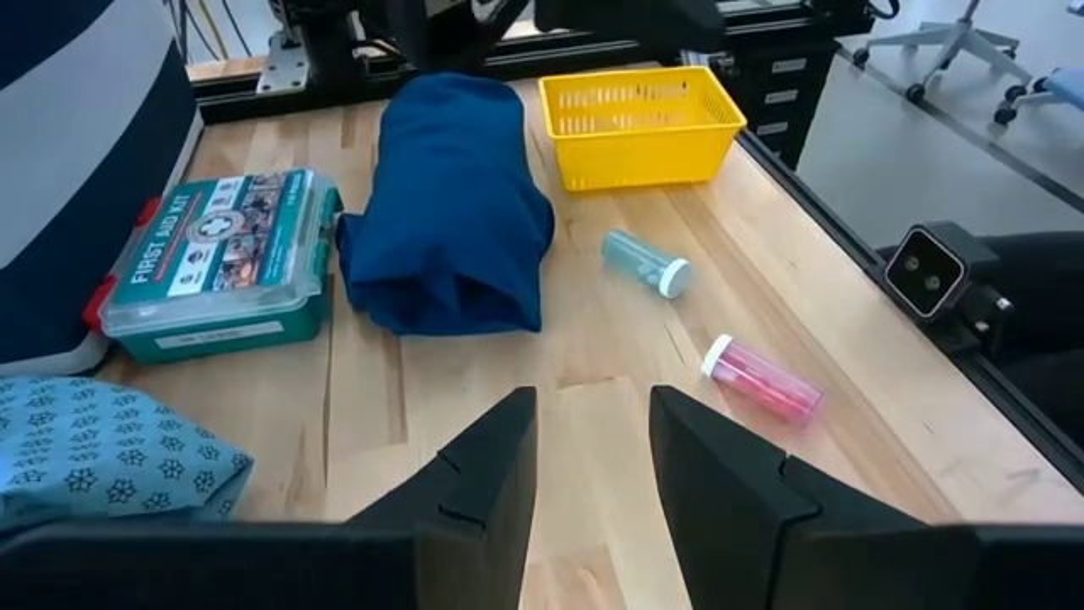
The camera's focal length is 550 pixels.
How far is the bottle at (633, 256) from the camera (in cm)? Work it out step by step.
True size: about 6.5 cm
Endpoints: (604, 242), (687, 284)
Size in the image = sqrt((687 - 604)^2 + (284 - 242)^2) = 93 px
Distance = focal length * true size / size in the image = 550 * 6.5 / 93 = 38.4 cm
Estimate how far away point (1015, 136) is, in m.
2.039
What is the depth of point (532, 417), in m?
0.090
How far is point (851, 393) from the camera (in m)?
0.311
